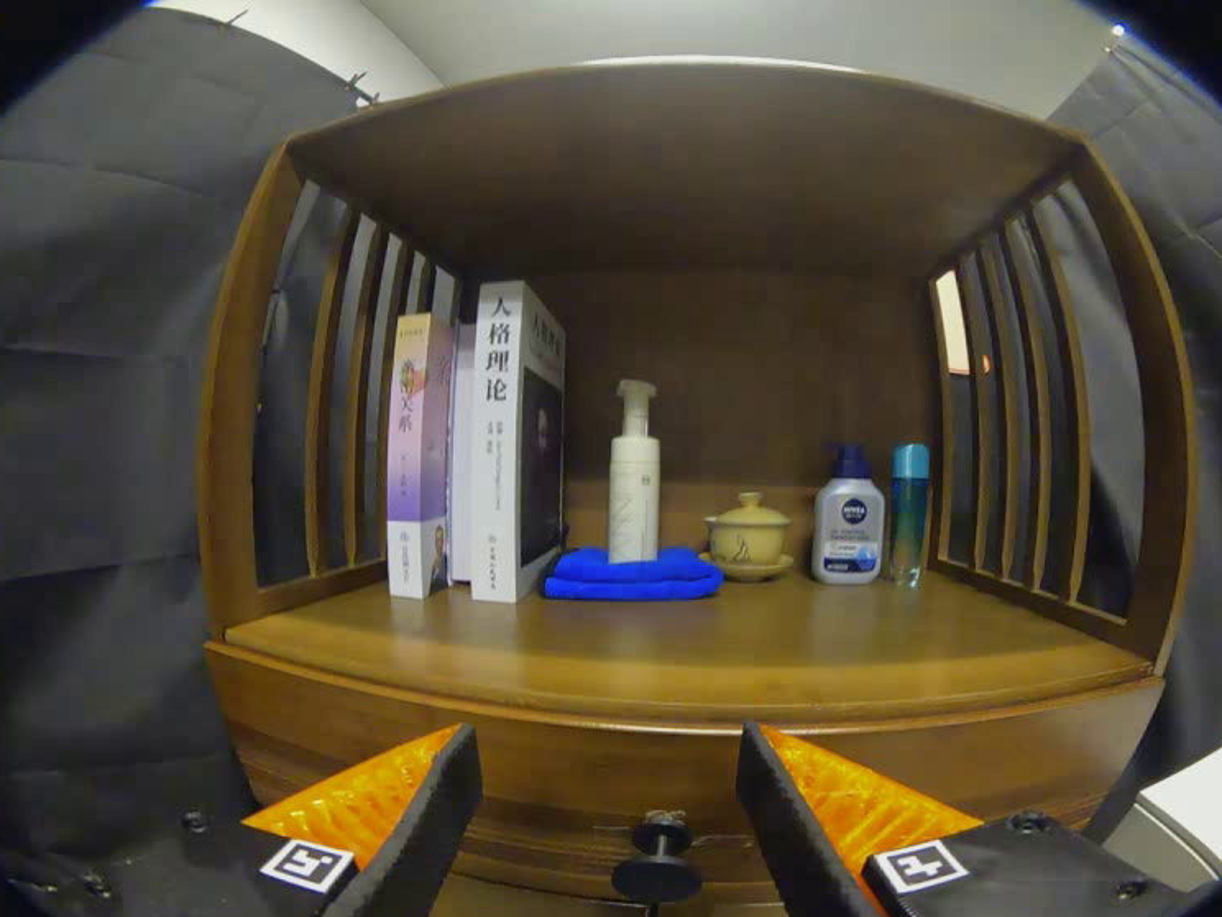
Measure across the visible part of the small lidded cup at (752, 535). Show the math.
Real size: about 7.0 cm
Edge pixels: (709, 538), (789, 534)
Size in the image = sqrt((789 - 709)^2 + (538 - 534)^2) = 80 px
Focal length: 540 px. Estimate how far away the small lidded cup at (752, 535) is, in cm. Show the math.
Depth = focal length * real size / size in the image = 540 * 7.0 / 80 = 47.2 cm
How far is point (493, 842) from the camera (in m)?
0.212
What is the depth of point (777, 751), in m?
0.126
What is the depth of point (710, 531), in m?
0.472
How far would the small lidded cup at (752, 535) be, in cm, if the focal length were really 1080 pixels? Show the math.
Depth = focal length * real size / size in the image = 1080 * 7.0 / 80 = 94.5 cm
